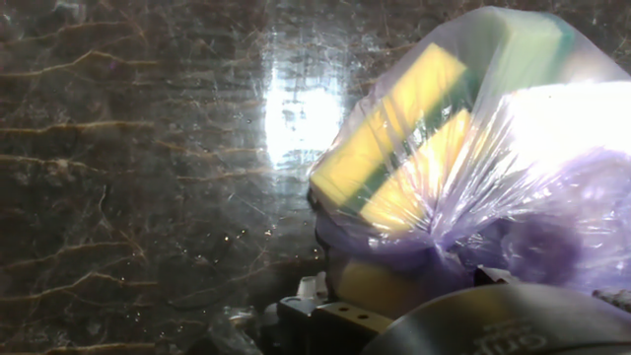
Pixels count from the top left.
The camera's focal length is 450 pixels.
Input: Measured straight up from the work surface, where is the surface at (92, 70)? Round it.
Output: ~0 cm
